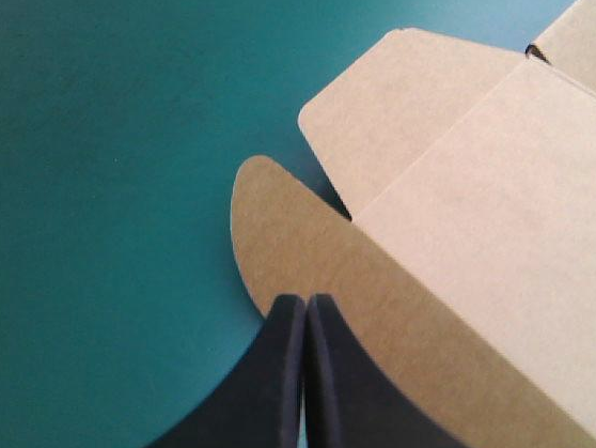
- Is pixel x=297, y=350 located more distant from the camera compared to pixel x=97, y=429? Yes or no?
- no
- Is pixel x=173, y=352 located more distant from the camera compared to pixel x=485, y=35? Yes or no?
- no
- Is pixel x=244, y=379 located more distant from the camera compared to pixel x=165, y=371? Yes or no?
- no
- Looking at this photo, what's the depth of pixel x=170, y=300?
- 42.3 cm
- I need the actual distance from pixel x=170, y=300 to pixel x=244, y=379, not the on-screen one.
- 35.3 cm
